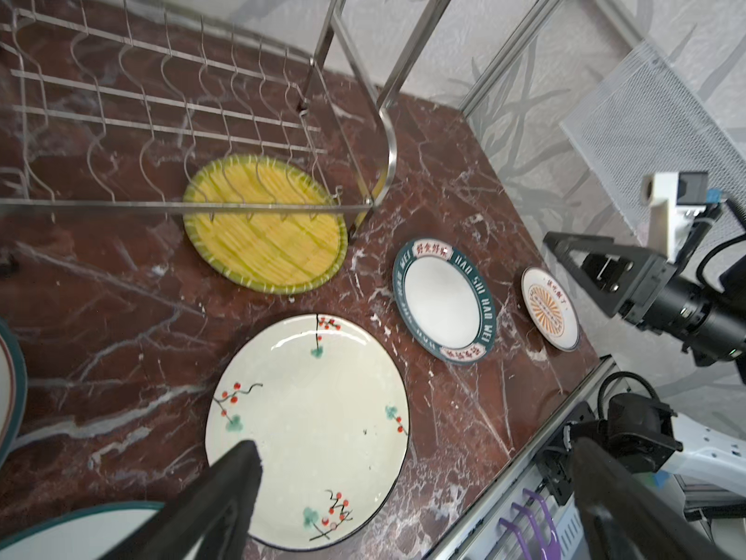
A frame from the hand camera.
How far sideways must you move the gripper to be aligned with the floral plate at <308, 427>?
Just about 10.2 centimeters left.

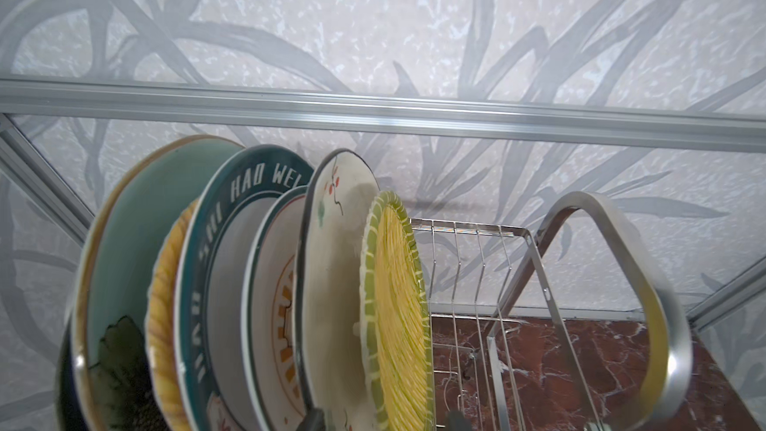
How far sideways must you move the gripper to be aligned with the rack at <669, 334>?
Just about 14.9 centimeters right.

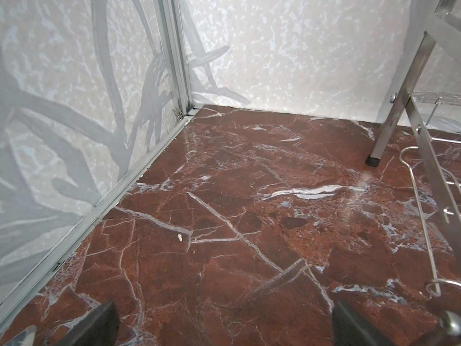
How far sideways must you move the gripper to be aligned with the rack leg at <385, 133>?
Just about 19.6 centimeters right.

